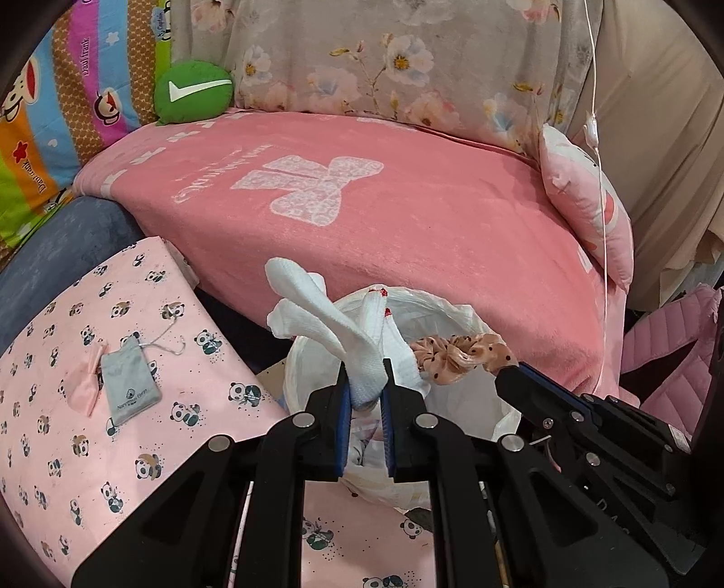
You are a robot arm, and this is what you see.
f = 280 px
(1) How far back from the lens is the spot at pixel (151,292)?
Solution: approximately 0.306 metres
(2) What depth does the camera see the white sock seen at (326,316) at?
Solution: approximately 0.096 metres
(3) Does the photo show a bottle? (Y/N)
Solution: N
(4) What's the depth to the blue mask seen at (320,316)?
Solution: There isn't a blue mask in this view.
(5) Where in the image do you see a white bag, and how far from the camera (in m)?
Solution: (457,316), 0.331 metres
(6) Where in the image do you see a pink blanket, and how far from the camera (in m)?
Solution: (407,217), 0.414 metres
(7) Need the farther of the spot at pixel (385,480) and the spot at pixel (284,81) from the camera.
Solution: the spot at pixel (284,81)
